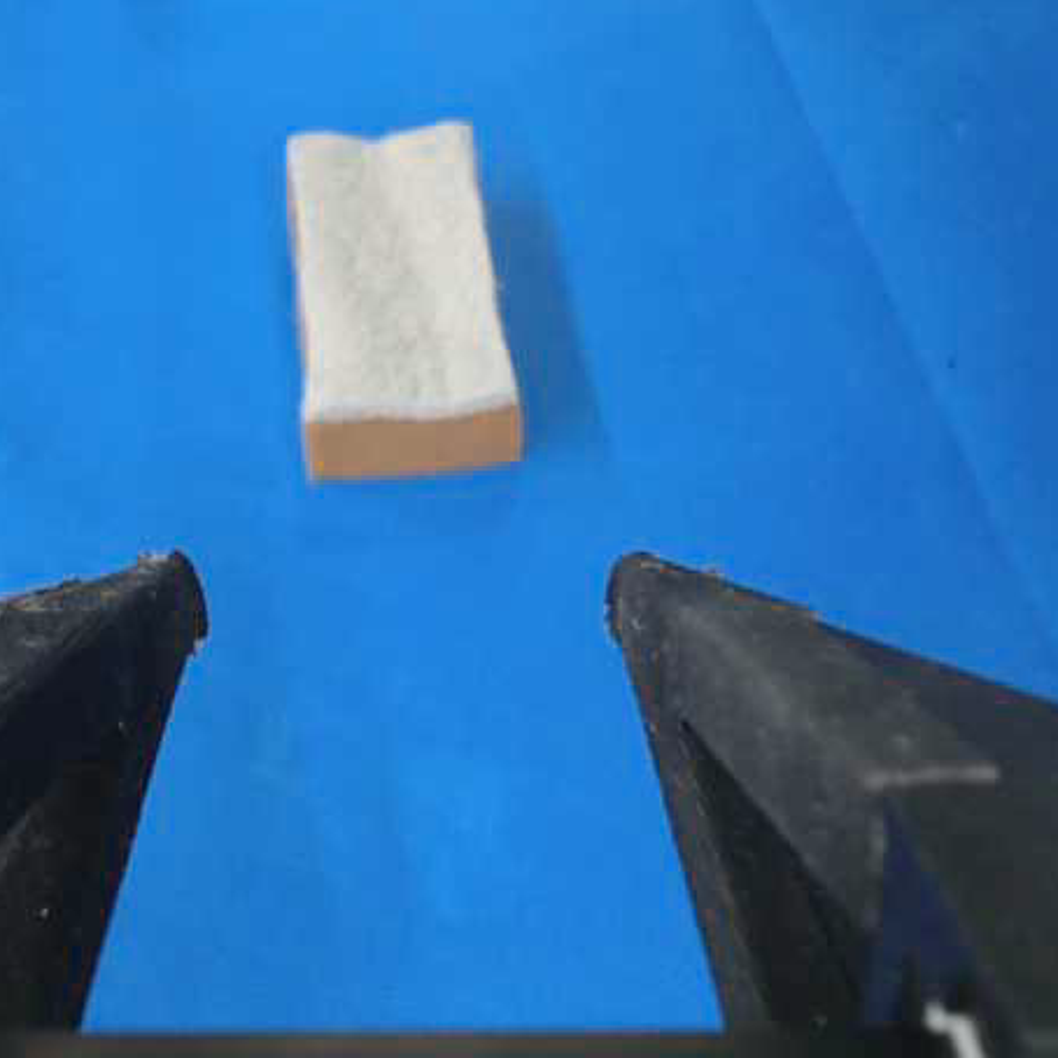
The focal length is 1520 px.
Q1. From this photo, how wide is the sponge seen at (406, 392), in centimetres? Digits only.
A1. 5.3

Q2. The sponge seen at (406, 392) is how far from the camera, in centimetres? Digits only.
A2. 38.8

